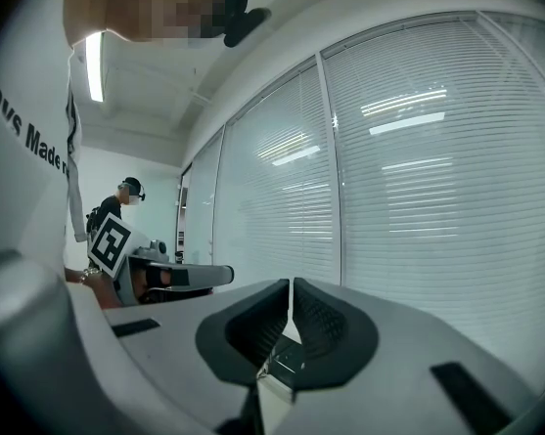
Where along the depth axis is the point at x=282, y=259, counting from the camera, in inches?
27.3

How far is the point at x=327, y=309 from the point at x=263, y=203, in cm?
76.1

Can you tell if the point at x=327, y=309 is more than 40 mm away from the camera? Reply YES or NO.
YES

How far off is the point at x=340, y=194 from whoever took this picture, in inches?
19.6

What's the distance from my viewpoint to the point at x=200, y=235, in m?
1.577

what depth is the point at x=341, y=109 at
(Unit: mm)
491

